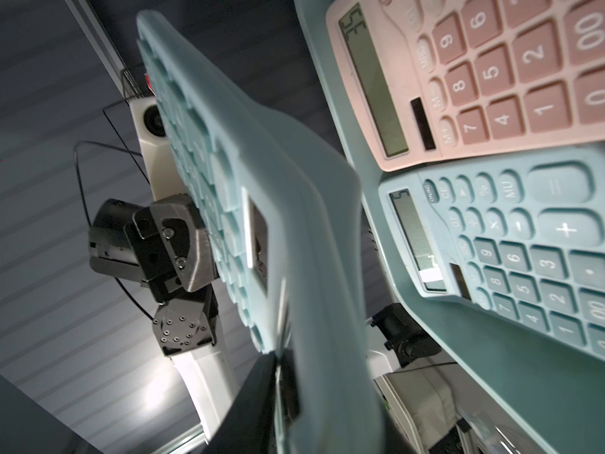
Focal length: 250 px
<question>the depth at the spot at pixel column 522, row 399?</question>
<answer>The depth is 0.161 m.</answer>
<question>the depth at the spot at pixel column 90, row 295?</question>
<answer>The depth is 0.606 m.</answer>
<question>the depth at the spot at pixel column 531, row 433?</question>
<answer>The depth is 0.153 m.</answer>
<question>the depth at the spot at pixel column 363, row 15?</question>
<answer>The depth is 0.164 m.</answer>
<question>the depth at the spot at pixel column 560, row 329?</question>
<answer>The depth is 0.151 m.</answer>
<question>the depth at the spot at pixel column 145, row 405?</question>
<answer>The depth is 0.724 m.</answer>
